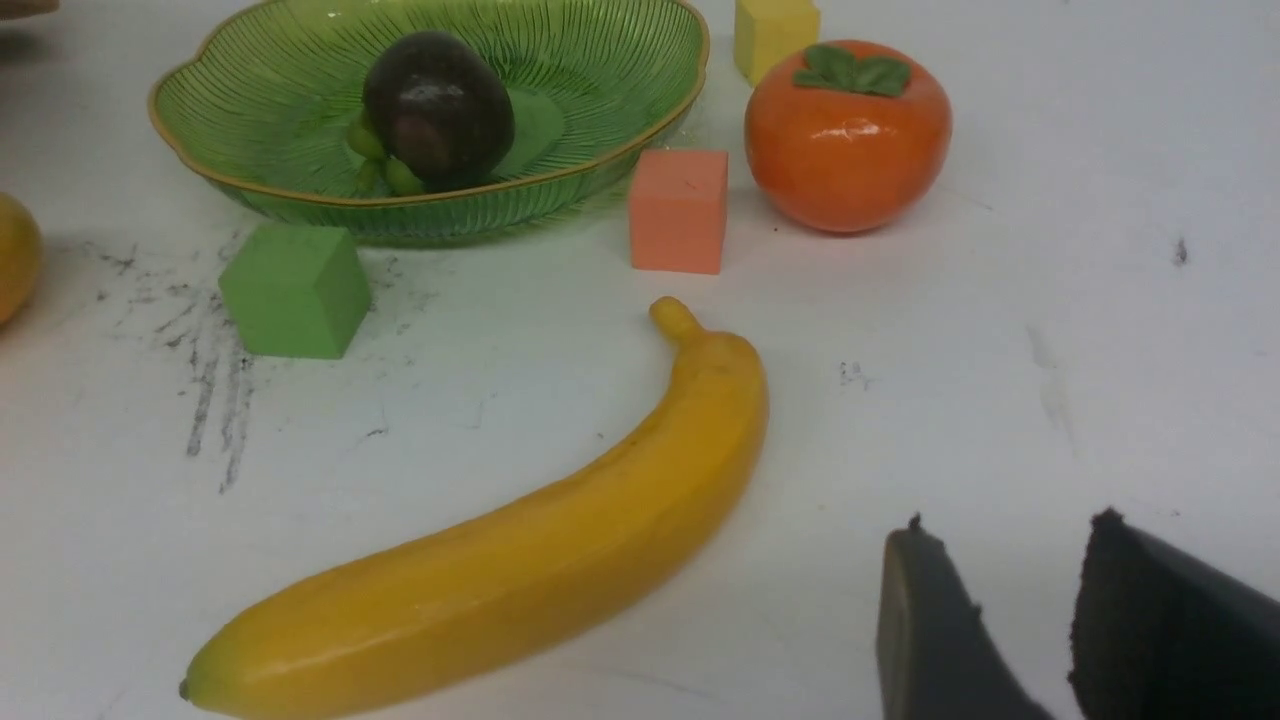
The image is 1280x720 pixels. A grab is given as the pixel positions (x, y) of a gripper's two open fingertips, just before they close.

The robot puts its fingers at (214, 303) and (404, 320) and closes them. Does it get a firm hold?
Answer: Yes

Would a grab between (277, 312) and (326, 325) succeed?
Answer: No

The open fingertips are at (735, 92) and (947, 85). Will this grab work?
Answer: No

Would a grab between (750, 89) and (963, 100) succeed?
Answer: No

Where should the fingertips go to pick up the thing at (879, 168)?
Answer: [[728, 141], [960, 146]]

